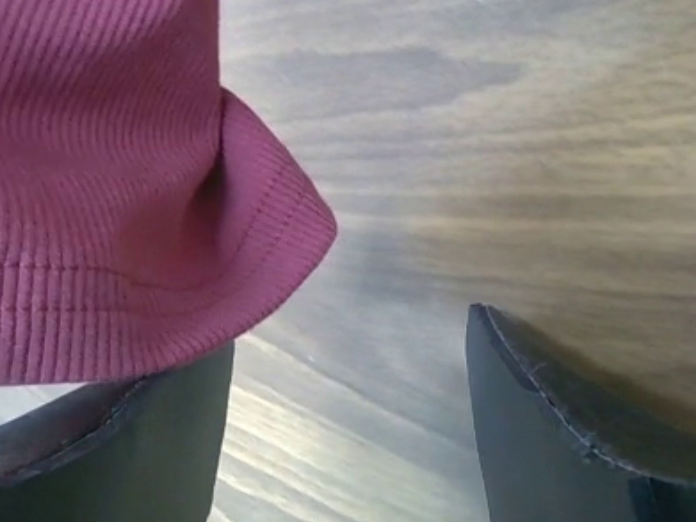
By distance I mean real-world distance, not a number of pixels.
The Euclidean distance from point (251,367) to point (538,184) measures 12 cm.
Between point (314,29) and point (538,184), the more distant from the lens is point (314,29).
In the real scene, point (543,250) and point (679,250) are separated by 3 cm, point to point.
The camera sees point (604,510) at a depth of 6 cm.
Comparing how far point (543,250) and point (684,122) are from the camera, the nearer is point (684,122).
